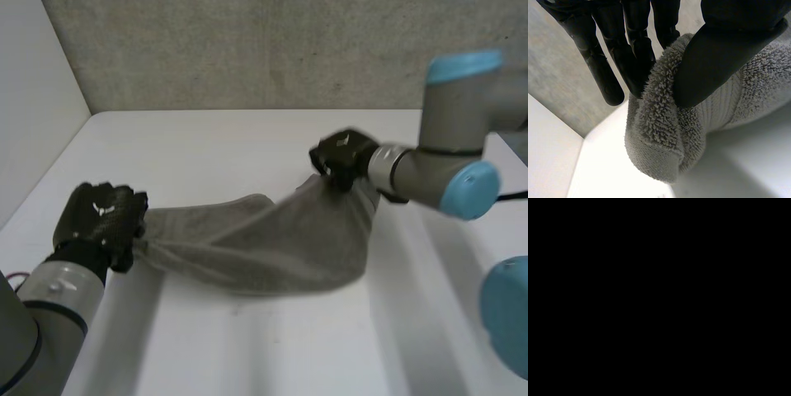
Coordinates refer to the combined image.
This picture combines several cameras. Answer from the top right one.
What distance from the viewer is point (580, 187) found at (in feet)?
1.428

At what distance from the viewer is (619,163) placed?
0.396 m

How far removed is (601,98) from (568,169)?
323 millimetres

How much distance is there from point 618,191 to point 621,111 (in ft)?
1.375

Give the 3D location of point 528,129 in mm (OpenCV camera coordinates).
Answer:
(-419, 92, 510)

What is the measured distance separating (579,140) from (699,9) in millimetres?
818

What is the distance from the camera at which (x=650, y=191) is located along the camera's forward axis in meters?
0.269

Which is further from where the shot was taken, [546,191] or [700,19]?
[700,19]

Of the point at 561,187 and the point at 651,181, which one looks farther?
the point at 561,187

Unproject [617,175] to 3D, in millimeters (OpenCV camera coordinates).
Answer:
(-95, 171, 363)

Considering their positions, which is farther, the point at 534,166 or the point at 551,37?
the point at 551,37

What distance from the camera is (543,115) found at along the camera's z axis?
0.631m

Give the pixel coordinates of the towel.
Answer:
(659,140)

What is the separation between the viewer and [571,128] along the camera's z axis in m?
0.741

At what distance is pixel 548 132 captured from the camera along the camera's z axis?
1.899 feet

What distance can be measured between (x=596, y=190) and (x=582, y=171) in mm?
165

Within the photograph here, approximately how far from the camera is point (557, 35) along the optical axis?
2.075ft

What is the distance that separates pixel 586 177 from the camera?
0.453 m
